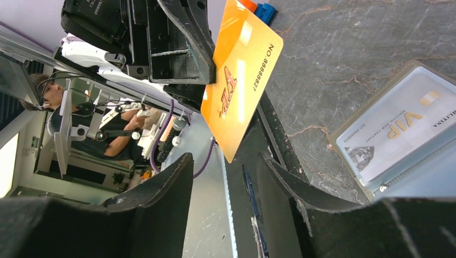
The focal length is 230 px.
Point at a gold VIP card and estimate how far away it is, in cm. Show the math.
Location: (249, 45)
Edge pixels: (222, 151), (256, 17)
Size in pixels = √((256 − 222)² + (151 − 17)²) = 138 px
Real size ≈ 7.9 cm
Depth = focal length × real size ÷ size in pixels = 230 × 7.9 ÷ 138 = 13.2 cm
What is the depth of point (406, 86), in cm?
19.4
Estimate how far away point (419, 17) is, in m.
0.218
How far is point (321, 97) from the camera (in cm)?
29.6
